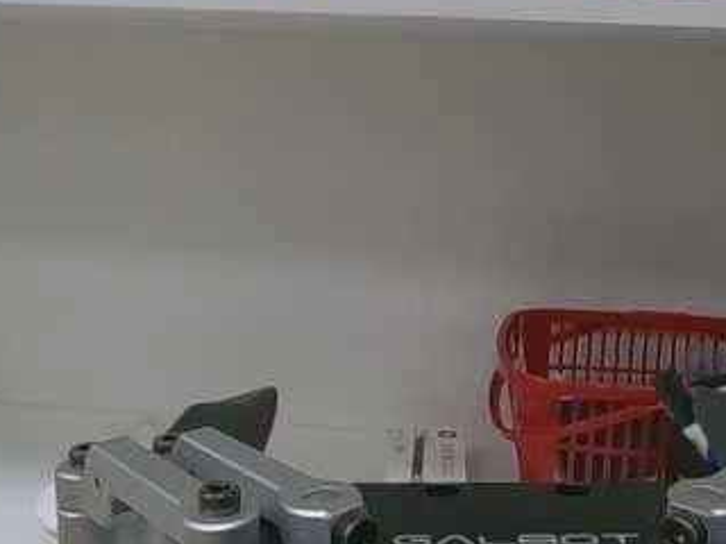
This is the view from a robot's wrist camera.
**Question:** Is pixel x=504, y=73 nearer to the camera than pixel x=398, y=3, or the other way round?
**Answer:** Pixel x=398, y=3 is closest.

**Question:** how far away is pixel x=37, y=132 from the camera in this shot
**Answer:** Approximately 757 millimetres.

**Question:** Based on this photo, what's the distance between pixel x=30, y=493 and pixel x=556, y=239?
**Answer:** Roughly 411 millimetres in a straight line.

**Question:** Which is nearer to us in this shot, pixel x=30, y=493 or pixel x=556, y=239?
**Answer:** Going with pixel x=30, y=493.

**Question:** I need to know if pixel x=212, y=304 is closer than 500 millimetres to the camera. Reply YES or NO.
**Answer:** NO

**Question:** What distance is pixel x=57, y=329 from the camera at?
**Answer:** Maybe 793 millimetres.

